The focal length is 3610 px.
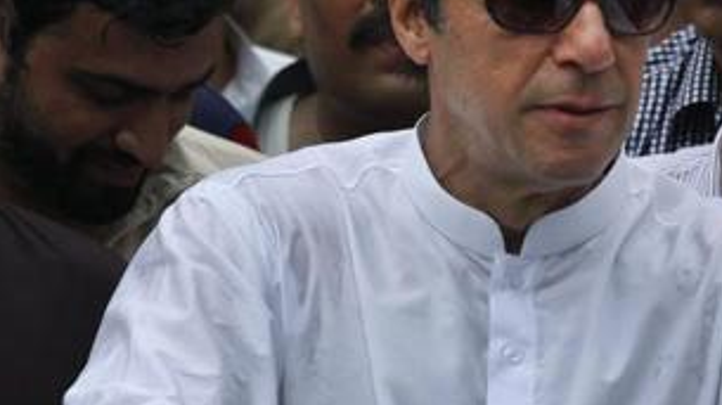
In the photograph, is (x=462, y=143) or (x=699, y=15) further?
(x=699, y=15)

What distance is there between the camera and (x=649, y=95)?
6.96 meters

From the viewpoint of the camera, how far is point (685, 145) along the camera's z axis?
22.6 feet

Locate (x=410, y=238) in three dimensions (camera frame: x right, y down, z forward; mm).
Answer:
(73, 52, 5319)

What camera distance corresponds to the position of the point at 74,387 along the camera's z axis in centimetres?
512

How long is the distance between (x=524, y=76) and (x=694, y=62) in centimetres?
184

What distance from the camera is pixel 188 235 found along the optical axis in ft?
17.3

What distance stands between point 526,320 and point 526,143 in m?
0.26

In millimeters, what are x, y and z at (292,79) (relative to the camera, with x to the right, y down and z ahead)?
(-147, -263, 7733)

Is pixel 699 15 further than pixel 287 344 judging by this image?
Yes

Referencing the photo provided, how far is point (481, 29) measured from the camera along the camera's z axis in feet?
17.2

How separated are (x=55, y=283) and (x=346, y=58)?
1.70 metres

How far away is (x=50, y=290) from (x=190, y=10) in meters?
1.02

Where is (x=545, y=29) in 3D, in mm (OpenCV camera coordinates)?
(264, -247, 5158)

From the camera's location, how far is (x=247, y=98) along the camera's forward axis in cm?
793

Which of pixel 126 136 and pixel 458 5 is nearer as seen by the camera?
pixel 458 5

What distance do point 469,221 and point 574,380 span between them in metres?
0.29

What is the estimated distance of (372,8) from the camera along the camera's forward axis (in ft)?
23.7

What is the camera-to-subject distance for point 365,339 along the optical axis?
5250 millimetres

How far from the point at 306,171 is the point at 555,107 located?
0.44 m

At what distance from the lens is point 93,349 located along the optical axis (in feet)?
17.4
